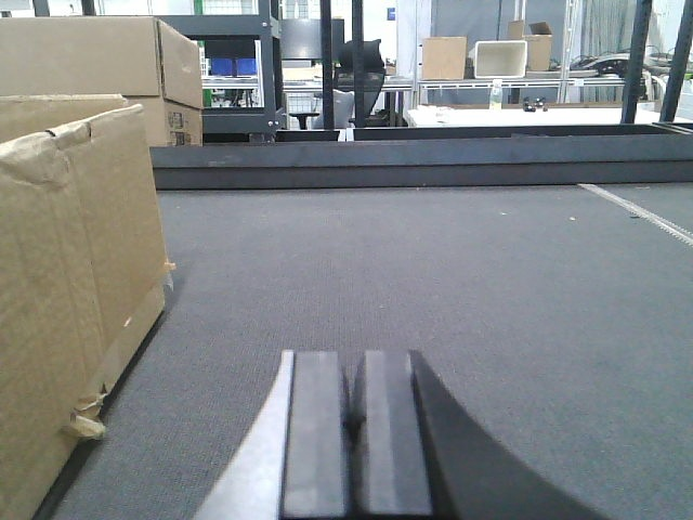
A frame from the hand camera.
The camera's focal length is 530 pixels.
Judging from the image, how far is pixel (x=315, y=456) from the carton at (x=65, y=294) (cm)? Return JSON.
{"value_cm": 28}
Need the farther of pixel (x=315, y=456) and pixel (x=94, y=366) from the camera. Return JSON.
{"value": "pixel (x=94, y=366)"}
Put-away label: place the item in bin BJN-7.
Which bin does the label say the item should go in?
Bin BJN-7
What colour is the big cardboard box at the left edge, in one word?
Brown
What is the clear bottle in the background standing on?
The bottle is standing on a white table.
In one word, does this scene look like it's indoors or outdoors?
Indoors
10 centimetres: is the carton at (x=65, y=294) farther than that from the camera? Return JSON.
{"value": true}
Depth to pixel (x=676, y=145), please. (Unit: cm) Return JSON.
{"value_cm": 95}
